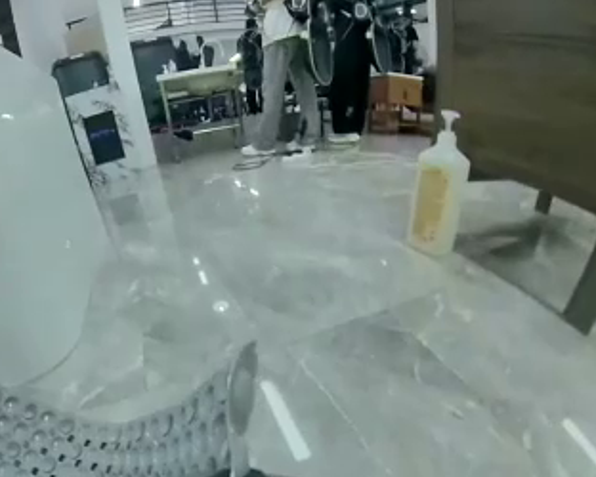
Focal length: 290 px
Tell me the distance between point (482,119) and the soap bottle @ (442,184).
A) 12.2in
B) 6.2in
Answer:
B
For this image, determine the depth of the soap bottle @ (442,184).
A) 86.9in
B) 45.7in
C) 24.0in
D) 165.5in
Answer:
C
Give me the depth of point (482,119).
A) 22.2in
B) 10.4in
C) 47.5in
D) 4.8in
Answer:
A
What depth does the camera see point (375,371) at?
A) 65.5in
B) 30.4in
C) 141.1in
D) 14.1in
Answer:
D
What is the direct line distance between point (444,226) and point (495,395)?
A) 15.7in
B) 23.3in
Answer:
A
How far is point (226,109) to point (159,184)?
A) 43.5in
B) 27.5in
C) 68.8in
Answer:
C
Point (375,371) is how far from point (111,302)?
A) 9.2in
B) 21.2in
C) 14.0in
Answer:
B
